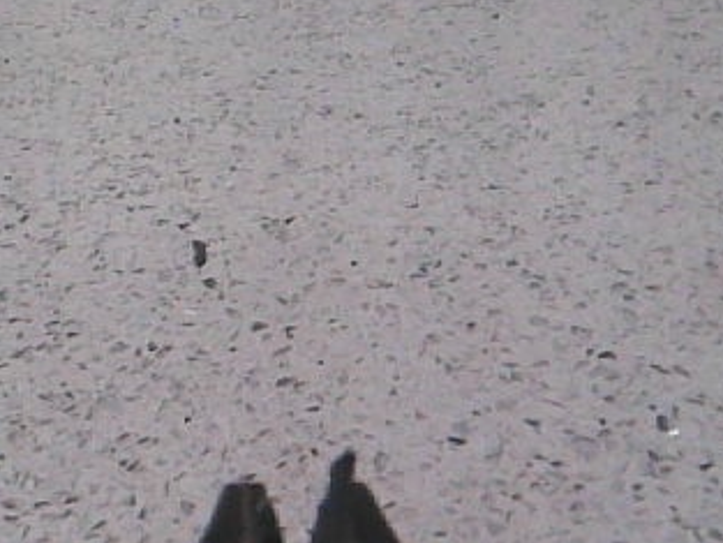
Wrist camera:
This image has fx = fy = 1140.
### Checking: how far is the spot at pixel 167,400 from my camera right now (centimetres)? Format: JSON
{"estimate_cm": 19.8}

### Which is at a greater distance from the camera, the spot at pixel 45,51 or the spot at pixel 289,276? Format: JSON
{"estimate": "spot at pixel 45,51"}

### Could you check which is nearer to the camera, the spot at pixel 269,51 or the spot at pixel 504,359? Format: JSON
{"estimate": "spot at pixel 504,359"}

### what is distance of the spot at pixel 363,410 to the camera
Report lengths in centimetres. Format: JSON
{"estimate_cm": 19.5}

